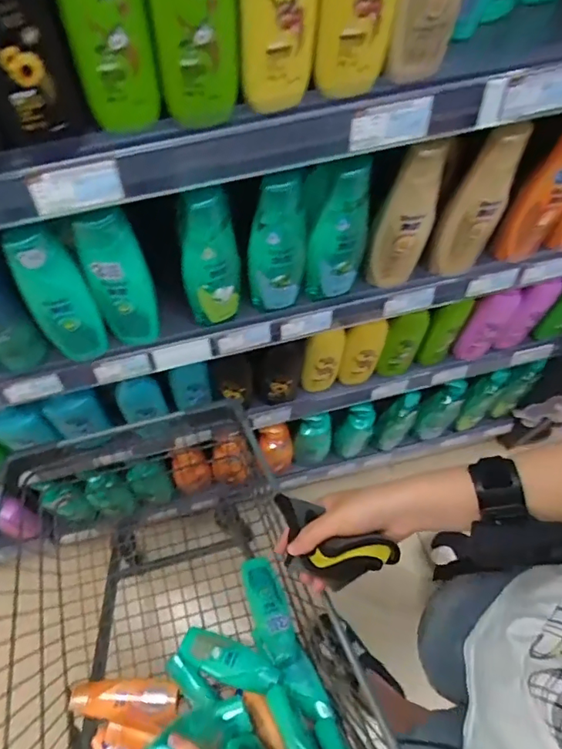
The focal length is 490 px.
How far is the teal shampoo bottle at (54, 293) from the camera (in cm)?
59.2
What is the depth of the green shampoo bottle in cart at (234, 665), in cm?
77.8
